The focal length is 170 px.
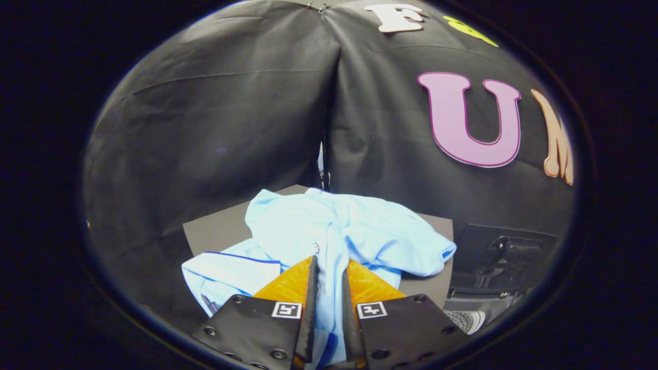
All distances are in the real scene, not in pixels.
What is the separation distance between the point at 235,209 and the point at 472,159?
0.579 meters

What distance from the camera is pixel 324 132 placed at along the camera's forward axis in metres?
0.492

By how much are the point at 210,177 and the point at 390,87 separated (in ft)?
1.754

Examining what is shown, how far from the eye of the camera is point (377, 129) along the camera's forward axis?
463mm

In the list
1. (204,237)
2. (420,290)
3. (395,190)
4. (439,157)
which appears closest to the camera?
(420,290)

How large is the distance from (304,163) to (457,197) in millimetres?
457

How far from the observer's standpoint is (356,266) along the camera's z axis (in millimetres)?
119

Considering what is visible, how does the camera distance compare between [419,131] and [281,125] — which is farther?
[419,131]

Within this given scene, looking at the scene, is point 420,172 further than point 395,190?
No

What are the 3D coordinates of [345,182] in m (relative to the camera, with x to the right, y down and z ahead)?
(0.043, -0.038, 0.569)

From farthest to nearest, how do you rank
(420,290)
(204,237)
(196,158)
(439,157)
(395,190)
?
(395,190)
(439,157)
(196,158)
(204,237)
(420,290)

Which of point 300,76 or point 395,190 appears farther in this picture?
point 395,190

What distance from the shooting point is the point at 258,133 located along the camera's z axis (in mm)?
323

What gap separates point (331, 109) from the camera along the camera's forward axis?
0.464 m

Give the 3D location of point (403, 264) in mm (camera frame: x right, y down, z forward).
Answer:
(61, 72, 124)

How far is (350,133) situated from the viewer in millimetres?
496

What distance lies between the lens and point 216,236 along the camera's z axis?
0.695 feet

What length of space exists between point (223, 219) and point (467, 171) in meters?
0.581

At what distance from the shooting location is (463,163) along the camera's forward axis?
345 millimetres

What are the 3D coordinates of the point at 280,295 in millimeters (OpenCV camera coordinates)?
(-30, 67, 75)

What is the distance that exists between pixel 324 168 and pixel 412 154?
11.54 inches

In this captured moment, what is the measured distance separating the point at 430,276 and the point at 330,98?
1.751 feet

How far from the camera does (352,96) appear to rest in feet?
1.438
